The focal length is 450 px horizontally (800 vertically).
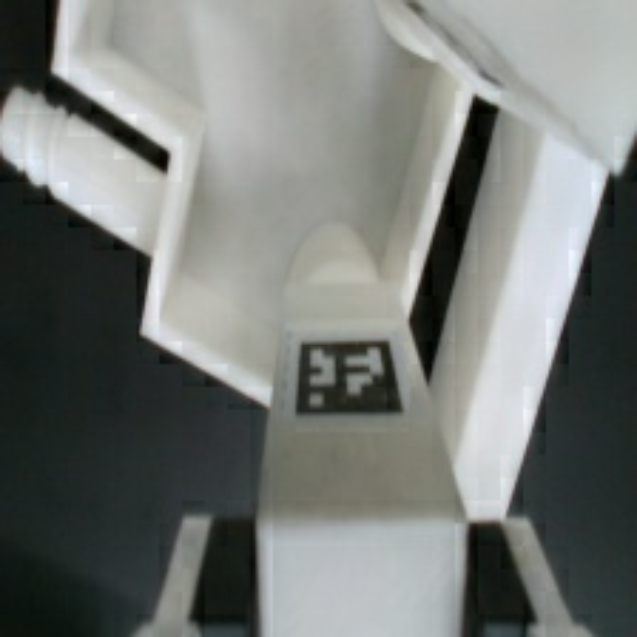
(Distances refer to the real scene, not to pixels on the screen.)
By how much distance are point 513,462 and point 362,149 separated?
0.241 feet

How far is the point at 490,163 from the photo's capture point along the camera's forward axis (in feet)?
0.469

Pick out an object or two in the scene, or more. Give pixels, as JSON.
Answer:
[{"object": "chair bar", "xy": [356, 484]}]

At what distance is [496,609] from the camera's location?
0.070 metres

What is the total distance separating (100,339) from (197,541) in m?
0.097

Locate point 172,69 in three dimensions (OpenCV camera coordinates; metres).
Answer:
(-0.046, -0.042, 0.139)

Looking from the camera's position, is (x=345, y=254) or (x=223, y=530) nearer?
(x=223, y=530)

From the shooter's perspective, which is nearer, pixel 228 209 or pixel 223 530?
pixel 223 530

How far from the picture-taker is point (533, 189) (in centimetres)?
12.4

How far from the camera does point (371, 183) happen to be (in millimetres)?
150

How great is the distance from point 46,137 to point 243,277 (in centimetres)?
6.2

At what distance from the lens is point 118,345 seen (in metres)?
0.157

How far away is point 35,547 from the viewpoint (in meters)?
0.171

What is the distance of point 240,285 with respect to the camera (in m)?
0.154

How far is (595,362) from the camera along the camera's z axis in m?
0.169

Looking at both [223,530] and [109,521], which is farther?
[109,521]

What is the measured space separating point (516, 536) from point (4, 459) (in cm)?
17.2

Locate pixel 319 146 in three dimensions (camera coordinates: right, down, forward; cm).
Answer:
(-0.1, -3.1, 14.7)
